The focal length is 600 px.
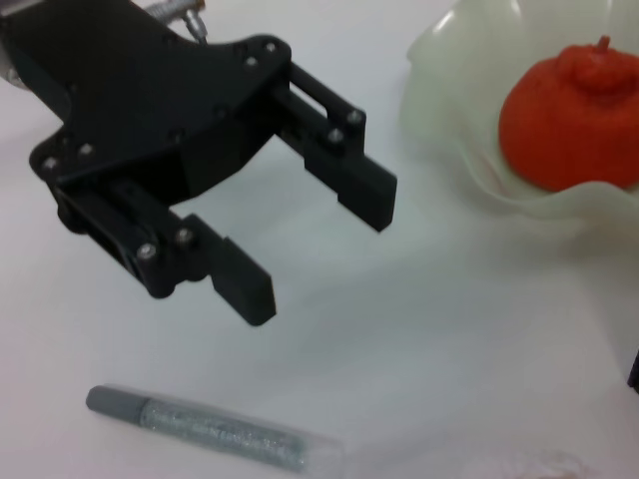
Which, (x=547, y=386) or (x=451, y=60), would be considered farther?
(x=451, y=60)

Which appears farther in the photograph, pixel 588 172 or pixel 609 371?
pixel 588 172

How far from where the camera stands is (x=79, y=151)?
182 mm

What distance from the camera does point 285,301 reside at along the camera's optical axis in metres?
0.32

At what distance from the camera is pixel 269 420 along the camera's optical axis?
0.28 m

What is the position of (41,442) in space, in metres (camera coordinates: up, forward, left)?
(-0.097, 0.295, 0.137)

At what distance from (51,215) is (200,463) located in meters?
0.22

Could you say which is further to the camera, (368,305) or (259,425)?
(368,305)

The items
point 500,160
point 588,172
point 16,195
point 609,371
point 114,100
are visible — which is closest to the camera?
point 114,100

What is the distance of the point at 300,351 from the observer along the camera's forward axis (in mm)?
301

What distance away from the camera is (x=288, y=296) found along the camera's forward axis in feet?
1.06

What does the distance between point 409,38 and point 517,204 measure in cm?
23.9

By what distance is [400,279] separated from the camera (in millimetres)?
319

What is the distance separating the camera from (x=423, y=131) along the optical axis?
1.068 feet

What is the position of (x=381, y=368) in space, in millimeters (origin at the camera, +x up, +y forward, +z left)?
(-60, 287, -26)

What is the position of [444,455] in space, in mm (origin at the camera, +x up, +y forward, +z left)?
(-90, 255, -50)

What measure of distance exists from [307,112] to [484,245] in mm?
149

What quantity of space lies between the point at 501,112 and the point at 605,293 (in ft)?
0.38

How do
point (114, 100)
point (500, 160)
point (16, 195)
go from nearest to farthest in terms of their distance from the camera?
point (114, 100) → point (500, 160) → point (16, 195)

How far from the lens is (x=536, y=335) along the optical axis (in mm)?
284

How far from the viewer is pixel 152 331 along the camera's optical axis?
326 millimetres

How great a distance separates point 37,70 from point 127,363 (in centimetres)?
16.4

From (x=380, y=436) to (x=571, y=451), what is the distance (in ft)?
0.26
